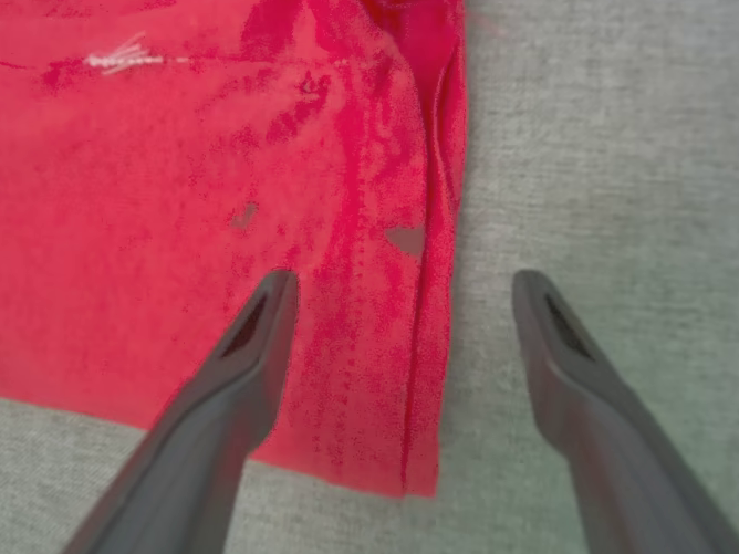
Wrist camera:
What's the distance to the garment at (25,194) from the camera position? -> 0.143 m
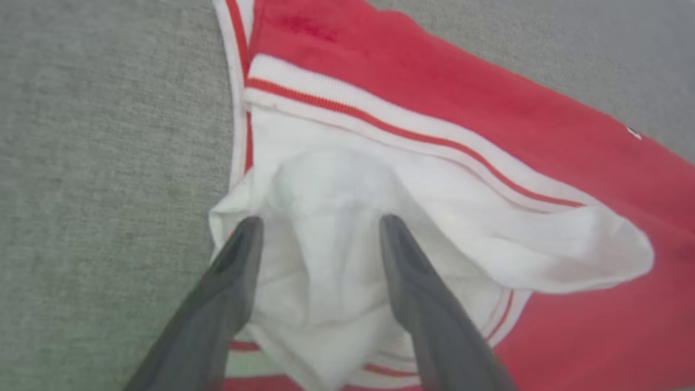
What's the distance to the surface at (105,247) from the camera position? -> 0.097 m
